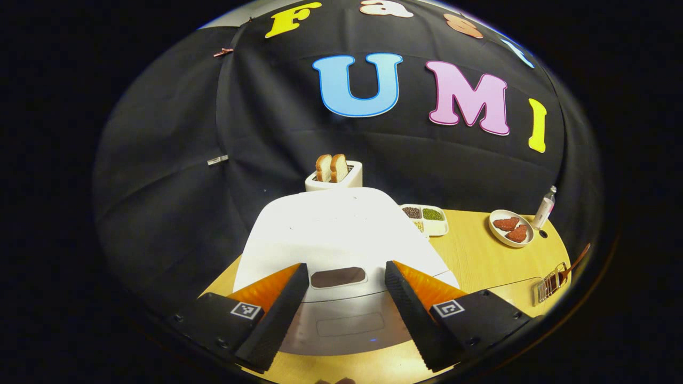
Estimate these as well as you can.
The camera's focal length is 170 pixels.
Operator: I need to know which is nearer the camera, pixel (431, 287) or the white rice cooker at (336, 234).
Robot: Pixel (431, 287) is nearer the lens.
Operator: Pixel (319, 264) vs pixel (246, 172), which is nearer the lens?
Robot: Should be pixel (319, 264).
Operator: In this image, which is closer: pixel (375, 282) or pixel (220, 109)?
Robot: I'd say pixel (375, 282).
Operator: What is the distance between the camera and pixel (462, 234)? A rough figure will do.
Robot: It's roughly 409mm from the lens.
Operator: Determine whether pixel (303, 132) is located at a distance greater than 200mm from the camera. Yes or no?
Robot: Yes.
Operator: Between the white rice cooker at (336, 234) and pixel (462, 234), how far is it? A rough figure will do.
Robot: ~426mm
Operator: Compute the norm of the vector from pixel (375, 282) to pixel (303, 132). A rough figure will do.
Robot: roughly 614mm
